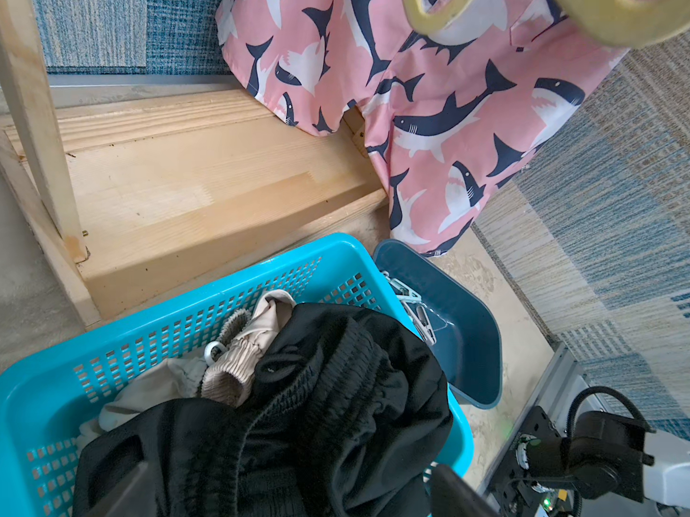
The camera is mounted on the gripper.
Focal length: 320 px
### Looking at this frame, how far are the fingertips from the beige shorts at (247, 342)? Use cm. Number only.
17

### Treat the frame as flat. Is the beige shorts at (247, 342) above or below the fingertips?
above

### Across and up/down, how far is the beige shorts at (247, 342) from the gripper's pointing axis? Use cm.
left: 4; down: 8

